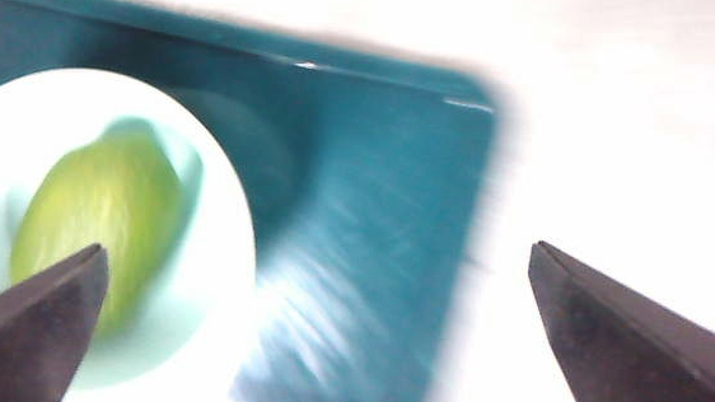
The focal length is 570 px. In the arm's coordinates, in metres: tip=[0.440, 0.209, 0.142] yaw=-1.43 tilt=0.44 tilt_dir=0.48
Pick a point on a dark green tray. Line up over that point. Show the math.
Dark green tray: at (356, 150)
Going straight down, the gripper lands at: (360, 207)
Error right in the image ≈ -0.002 m
Error up in the image ≈ 0.023 m
Image right, in the arm's axes = (cos(yaw), sin(yaw)) = (cos(-1.43), sin(-1.43)) = (0.140, -0.990)
Image up, in the arm's axes = (-sin(yaw), cos(yaw)) = (0.990, 0.140)
Move = error right × image right + error up × image up = -0.002 × (0.140, -0.990) + 0.023 × (0.990, 0.140) = (0.022, 0.005) m
Goal = tip + move = (0.440, 0.209) + (0.022, 0.005) = (0.462, 0.214) m
Distance to move = √(0.022² + 0.005²) = 0.023 m
Lined up already (within 0.02 m)? 0.023 ≥ 0.02, so no
